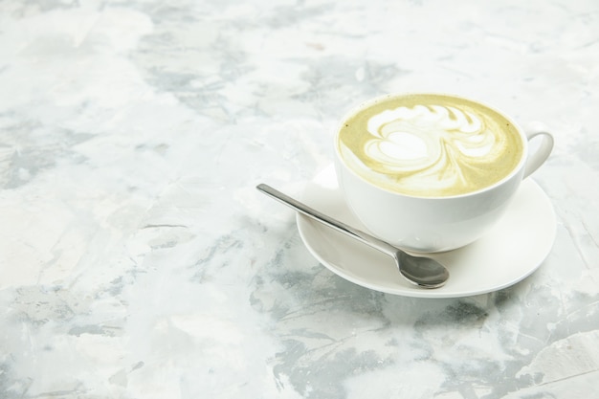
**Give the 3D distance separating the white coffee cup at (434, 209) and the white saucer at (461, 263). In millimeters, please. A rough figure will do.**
52 mm.

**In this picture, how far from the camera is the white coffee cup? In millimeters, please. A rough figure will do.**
634 mm.

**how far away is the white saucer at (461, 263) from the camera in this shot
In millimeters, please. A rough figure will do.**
669 mm.

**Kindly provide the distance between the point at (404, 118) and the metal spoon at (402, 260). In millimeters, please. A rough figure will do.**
95 mm.

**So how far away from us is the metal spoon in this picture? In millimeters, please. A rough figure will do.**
660 mm.

